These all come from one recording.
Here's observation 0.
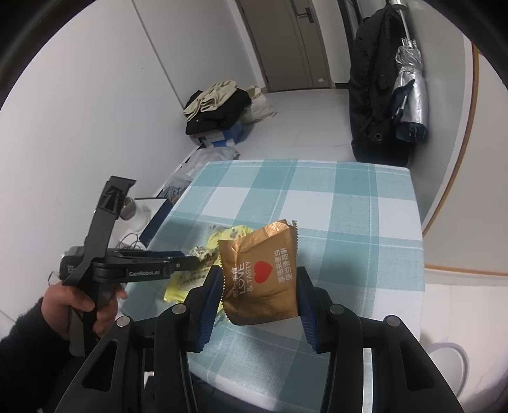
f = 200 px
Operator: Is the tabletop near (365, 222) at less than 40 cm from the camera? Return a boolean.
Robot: true
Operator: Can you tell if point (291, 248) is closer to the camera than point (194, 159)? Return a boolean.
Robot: true
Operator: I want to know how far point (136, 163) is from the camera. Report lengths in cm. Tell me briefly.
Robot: In camera coordinates, point (136, 163) has a depth of 94.2 cm.
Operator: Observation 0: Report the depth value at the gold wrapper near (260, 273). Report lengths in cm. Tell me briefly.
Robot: The gold wrapper near (260, 273) appears at a camera distance of 11.1 cm.
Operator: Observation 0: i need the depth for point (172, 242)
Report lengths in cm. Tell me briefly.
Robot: Point (172, 242) lies at roughly 31.7 cm from the camera.
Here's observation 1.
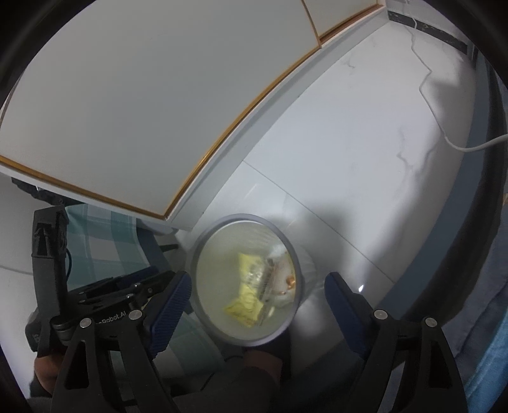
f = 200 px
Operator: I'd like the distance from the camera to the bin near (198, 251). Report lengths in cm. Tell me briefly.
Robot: Along the camera's viewing axis, the bin near (198, 251) is 32.8 cm out.
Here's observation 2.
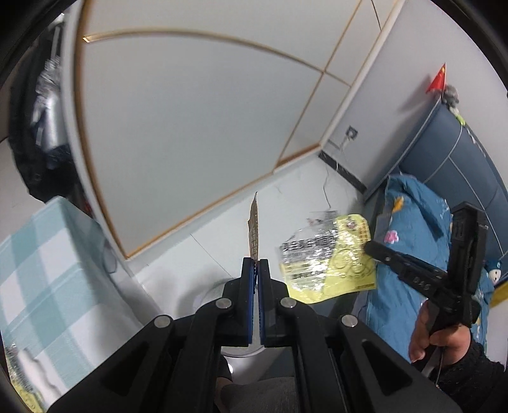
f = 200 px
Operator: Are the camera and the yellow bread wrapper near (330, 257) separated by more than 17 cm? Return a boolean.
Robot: true
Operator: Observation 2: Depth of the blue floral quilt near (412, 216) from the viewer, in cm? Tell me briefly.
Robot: The distance from the camera to the blue floral quilt near (412, 216) is 47.3 cm.
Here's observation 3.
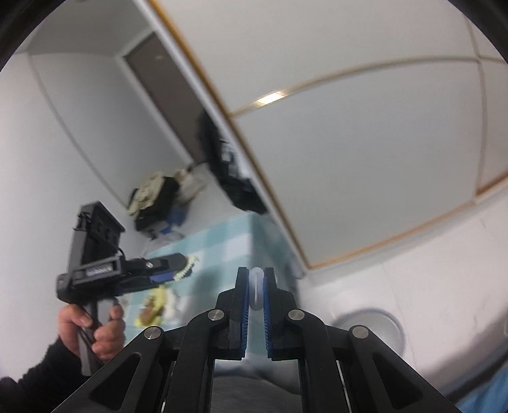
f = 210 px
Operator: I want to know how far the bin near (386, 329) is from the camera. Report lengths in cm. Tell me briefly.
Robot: Relative to the camera, the bin near (386, 329) sits at a depth of 36.8 cm.
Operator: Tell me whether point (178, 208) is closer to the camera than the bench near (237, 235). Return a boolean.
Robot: false
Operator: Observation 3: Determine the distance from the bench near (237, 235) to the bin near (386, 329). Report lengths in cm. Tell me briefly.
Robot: Measured point to point, the bench near (237, 235) and the bin near (386, 329) are 46.2 cm apart.
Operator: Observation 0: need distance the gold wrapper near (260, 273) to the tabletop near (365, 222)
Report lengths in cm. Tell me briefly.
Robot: Between the gold wrapper near (260, 273) and the tabletop near (365, 222), the distance is 19.0 cm.
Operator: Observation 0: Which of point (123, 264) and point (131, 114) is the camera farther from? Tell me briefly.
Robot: Out of point (123, 264) and point (131, 114), the one further from the camera is point (131, 114).
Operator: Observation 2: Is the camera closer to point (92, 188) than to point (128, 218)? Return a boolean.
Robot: true
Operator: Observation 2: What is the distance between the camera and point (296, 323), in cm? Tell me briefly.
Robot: Seen from the camera, point (296, 323) lies at a depth of 6.5 cm.
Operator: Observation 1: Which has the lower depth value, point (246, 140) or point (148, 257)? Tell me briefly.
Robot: Between point (148, 257) and point (246, 140), the nearer to the camera turns out to be point (148, 257).
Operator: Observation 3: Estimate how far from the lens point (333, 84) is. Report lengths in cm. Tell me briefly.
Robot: From the lens, point (333, 84) is about 32.8 cm away.
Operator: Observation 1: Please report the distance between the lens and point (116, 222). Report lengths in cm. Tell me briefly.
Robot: Relative to the camera, point (116, 222) sits at a depth of 42.6 cm.
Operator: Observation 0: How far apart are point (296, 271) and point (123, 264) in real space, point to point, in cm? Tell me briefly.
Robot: Taking depth into account, point (296, 271) and point (123, 264) are 14.7 cm apart.
